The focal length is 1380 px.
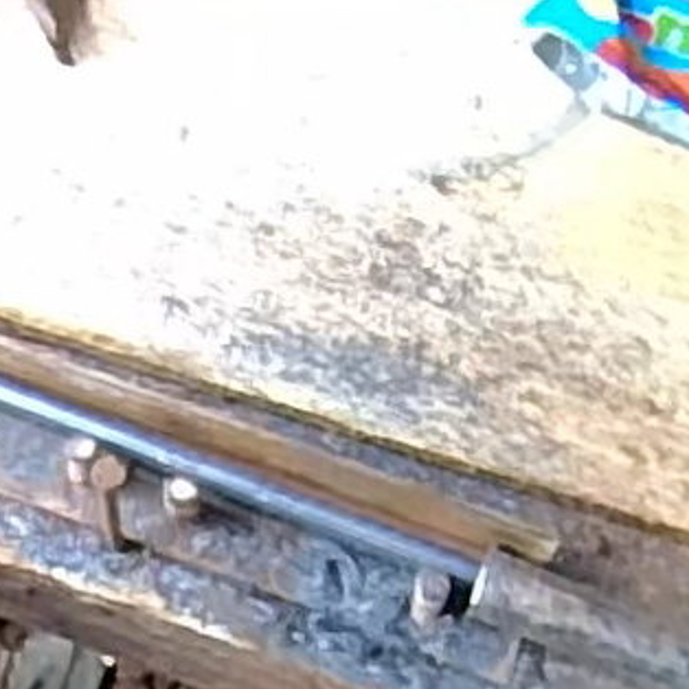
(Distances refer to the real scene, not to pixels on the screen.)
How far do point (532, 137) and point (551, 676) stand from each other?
19.1 centimetres

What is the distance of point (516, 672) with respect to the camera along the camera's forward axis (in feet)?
1.462

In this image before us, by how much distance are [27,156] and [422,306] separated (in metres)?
0.153

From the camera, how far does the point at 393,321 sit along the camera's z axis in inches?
18.83

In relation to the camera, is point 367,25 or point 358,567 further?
point 367,25

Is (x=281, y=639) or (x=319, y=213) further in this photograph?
(x=319, y=213)

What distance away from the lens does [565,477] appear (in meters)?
0.464

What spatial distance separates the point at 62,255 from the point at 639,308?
7.95 inches

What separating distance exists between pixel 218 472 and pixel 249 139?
0.131 m

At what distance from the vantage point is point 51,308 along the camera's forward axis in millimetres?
470

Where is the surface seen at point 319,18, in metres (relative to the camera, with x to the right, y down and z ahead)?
(-0.010, -0.127, 0.530)

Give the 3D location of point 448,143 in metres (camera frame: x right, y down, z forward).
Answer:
(0.039, -0.074, 0.510)

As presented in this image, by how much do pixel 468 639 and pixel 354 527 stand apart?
0.161 feet

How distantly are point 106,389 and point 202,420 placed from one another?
3.2cm

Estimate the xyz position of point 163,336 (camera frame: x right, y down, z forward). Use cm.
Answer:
(-6.2, -0.3, 46.9)

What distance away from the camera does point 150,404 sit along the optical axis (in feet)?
1.456

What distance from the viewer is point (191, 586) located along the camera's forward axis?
0.447 m

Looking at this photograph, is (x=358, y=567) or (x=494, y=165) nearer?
(x=358, y=567)

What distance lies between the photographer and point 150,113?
0.504 meters

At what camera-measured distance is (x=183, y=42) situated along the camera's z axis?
1.702 feet

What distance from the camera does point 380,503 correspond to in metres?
0.442
